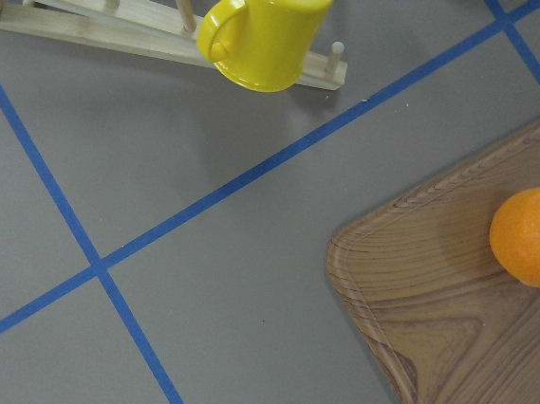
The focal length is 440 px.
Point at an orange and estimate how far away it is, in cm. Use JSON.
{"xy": [517, 232], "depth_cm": 30.7}
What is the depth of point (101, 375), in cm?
37.1
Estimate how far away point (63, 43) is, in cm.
38.3
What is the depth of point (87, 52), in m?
0.382
